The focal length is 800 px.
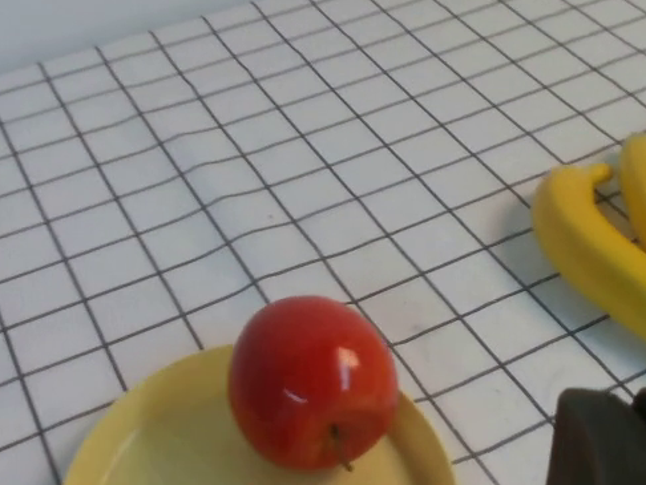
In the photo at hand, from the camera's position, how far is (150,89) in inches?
23.45

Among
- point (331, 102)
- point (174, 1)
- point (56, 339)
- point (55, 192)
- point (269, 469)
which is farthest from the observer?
point (174, 1)

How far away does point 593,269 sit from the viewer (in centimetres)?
42.6

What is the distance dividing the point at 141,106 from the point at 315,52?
0.138m

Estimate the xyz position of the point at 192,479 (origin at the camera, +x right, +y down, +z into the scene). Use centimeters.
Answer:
(-6.2, 11.2, 37.5)

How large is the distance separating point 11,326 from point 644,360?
1.119ft

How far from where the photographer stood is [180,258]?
1.573ft

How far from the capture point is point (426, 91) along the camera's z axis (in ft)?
1.903

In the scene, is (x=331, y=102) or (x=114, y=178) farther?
(x=331, y=102)

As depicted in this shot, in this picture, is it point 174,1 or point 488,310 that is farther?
point 174,1

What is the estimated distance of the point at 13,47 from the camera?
62.2 cm

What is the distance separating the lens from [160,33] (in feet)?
2.112

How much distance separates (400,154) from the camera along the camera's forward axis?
20.98 inches

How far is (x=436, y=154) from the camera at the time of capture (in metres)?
0.531

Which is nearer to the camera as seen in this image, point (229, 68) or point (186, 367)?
point (186, 367)

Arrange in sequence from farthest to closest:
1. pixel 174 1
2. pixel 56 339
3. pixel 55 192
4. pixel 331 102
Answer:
pixel 174 1 → pixel 331 102 → pixel 55 192 → pixel 56 339

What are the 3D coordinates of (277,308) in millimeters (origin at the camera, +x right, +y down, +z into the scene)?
(-20, 29, 352)

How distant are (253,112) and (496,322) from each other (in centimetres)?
24.0

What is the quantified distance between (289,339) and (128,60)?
0.361 m

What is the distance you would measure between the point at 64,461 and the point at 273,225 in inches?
7.29

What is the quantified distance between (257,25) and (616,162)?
296 mm

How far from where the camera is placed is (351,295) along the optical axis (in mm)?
452

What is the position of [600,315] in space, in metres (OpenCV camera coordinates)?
(0.149, 0.039, 0.433)
